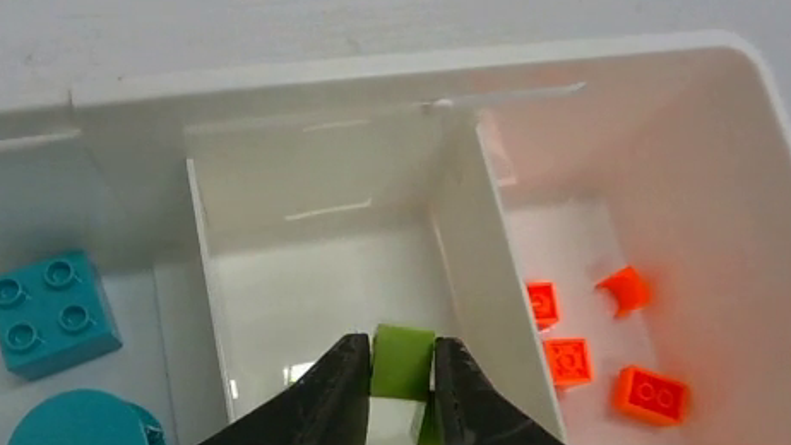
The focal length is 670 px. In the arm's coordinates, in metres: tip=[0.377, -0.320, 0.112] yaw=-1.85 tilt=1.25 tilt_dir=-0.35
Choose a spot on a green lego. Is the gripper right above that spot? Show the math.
Green lego: pixel (401, 350)
Going straight down, the gripper lands at: (411, 351)
Offset right in the image ≈ -0.002 m
Offset up in the image ≈ -0.001 m
Image right, in the arm's axes = (cos(yaw), sin(yaw)) = (cos(-1.85), sin(-1.85)) = (-0.276, -0.961)
Image up, in the arm's axes = (-sin(yaw), cos(yaw)) = (0.961, -0.276)
Move = offset right × image right + offset up × image up = -0.002 × (-0.276, -0.961) + (-0.001) × (0.961, -0.276) = (0.000, 0.002) m
Goal = tip + move = (0.377, -0.320) + (0.000, 0.002) = (0.377, -0.318) m
Length of the move = √(0.000² + 0.002²) = 0.002 m
Lined up (within 0.02 m)? 0.002 < 0.02, so yes
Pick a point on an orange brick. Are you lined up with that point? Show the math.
Orange brick: pixel (567, 355)
Going straight down, the gripper lands at: (411, 351)
Offset right in the image ≈ 0.069 m
Offset up in the image ≈ 0.020 m
Image right, in the arm's axes = (cos(yaw), sin(yaw)) = (cos(-1.85), sin(-1.85)) = (-0.276, -0.961)
Image up, in the arm's axes = (-sin(yaw), cos(yaw)) = (0.961, -0.276)
Move = offset right × image right + offset up × image up = 0.069 × (-0.276, -0.961) + 0.020 × (0.961, -0.276) = (0.000, -0.072) m
Goal = tip + move = (0.377, -0.320) + (0.000, -0.072) = (0.377, -0.392) m
Length of the move = √(0.000² + (-0.072)²) = 0.072 m
Lined up (within 0.02 m)? 0.072 ≥ 0.02, so no
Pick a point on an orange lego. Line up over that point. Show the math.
Orange lego: pixel (656, 397)
Going straight down, the gripper lands at: (411, 351)
Offset right in the image ≈ 0.108 m
Offset up in the image ≈ 0.008 m, ignoring height (the point only appears below the landing spot because of the viewpoint)
Image right, in the arm's axes = (cos(yaw), sin(yaw)) = (cos(-1.85), sin(-1.85)) = (-0.276, -0.961)
Image up, in the arm's axes = (-sin(yaw), cos(yaw)) = (0.961, -0.276)
Move = offset right × image right + offset up × image up = 0.108 × (-0.276, -0.961) + 0.008 × (0.961, -0.276) = (-0.022, -0.106) m
Goal = tip + move = (0.377, -0.320) + (-0.022, -0.106) = (0.355, -0.426) m
Length of the move = √((-0.022)² + (-0.106)²) = 0.108 m
Lined up already (within 0.02 m)? 0.108 ≥ 0.02, so no
